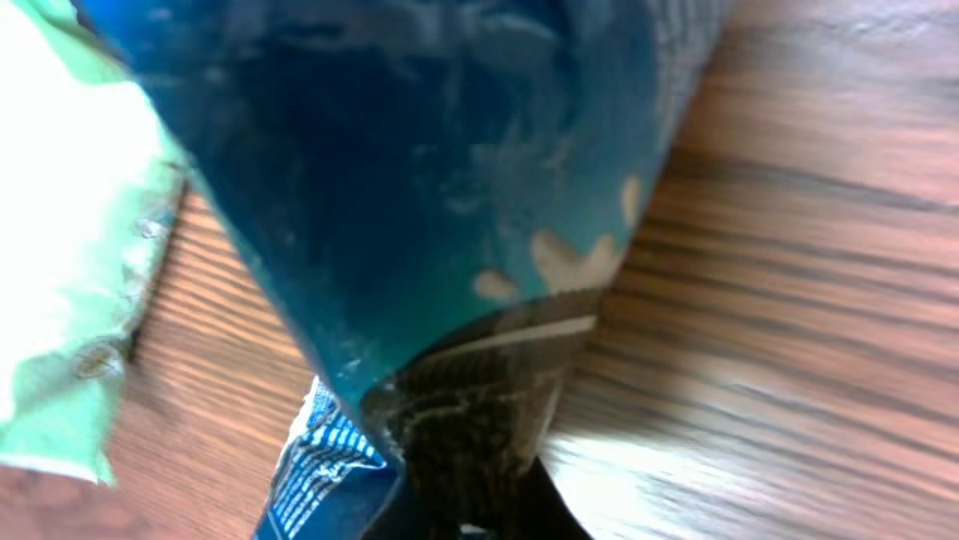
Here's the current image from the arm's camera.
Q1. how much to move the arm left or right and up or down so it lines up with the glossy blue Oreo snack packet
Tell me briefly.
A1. Move the gripper 0.2 inches left and 2.4 inches up.

